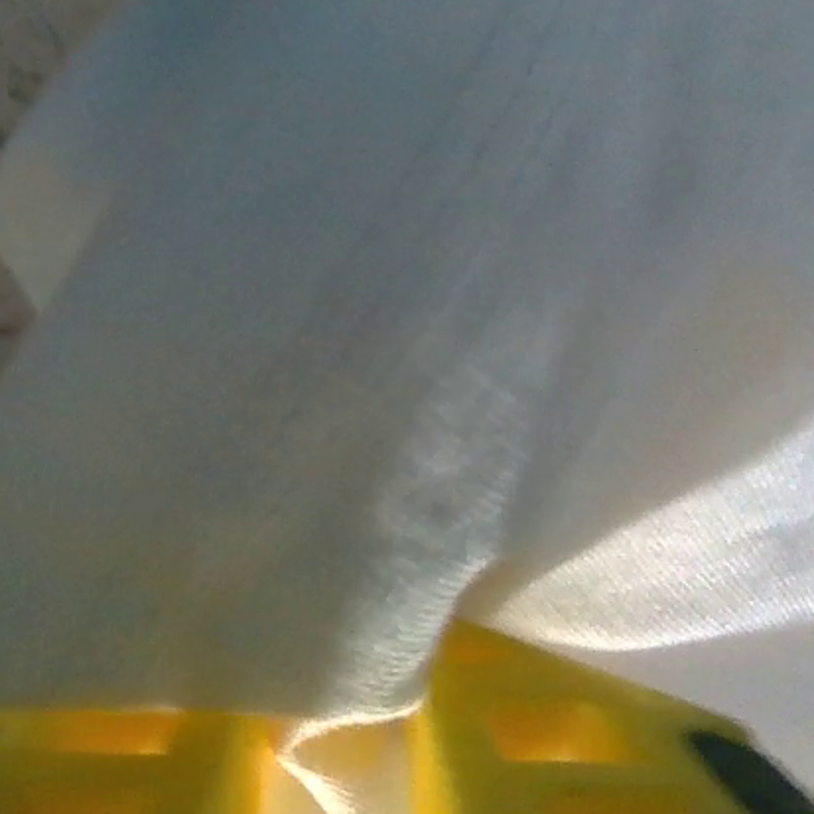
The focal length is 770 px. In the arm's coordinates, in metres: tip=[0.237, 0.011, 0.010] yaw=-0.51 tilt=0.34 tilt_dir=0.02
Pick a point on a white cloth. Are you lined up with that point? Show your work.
White cloth: pixel (513, 280)
Going straight down, the gripper lands at: (326, 633)
Offset right in the picture ~ 0.023 m
Offset up in the picture ~ 0.044 m
Picture right, in the arm's axes = (cos(yaw), sin(yaw)) = (cos(-0.51), sin(-0.51)) = (0.873, -0.488)
Picture up, in the arm's axes = (-sin(yaw), cos(yaw)) = (0.488, 0.873)
Move = offset right * picture right + offset up * picture up = 0.023 * (0.873, -0.488) + 0.044 * (0.488, 0.873) = (0.042, 0.027) m
Target = tip + move = (0.237, 0.011) + (0.042, 0.027) = (0.279, 0.038) m
Distance to move = sqrt(0.042**2 + 0.027**2) = 0.050 m
Lined up (within 0.02 m)? 0.050 >= 0.02, so no
